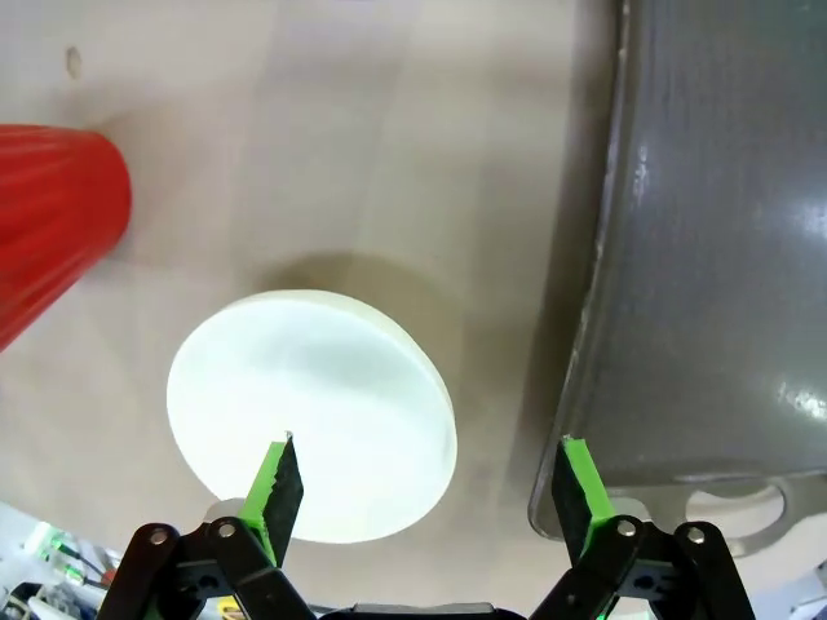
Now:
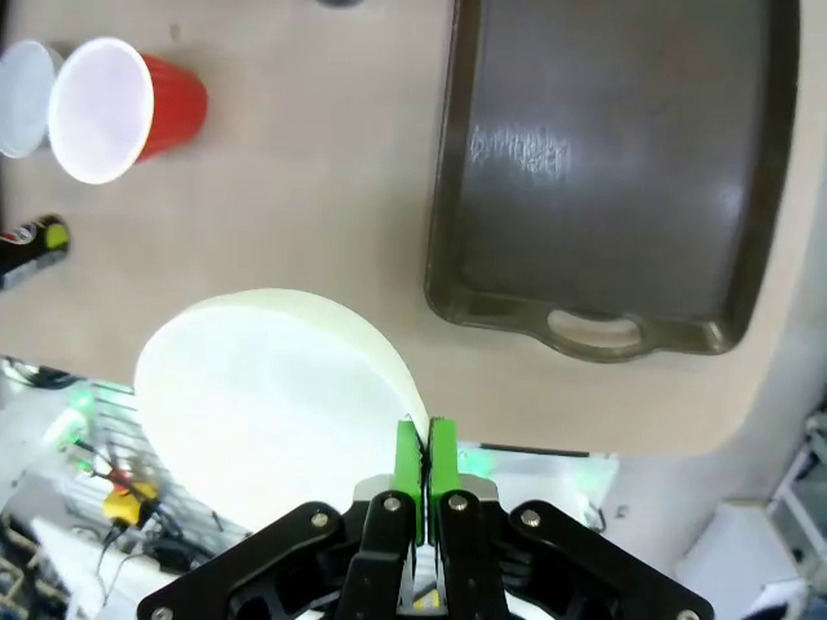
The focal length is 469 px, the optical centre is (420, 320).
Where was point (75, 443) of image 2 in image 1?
[59, 549]
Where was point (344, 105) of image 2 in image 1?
[382, 195]
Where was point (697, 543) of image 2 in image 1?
hidden
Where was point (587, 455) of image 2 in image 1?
hidden
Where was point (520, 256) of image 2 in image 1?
[664, 435]
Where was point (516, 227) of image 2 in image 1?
[667, 398]
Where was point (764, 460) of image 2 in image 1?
hidden
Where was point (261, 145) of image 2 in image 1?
[231, 266]
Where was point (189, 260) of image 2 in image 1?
[145, 429]
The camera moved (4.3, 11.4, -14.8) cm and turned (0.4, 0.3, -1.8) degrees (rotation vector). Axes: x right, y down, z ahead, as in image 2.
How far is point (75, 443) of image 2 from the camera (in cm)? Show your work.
In image 1: (59, 549)
Lens distortion: too large to triangulate
Estimated depth ≈ 61.9 cm
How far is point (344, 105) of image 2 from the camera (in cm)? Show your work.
In image 1: (382, 195)
Lens distortion: too large to triangulate
Estimated depth ≈ 32.5 cm
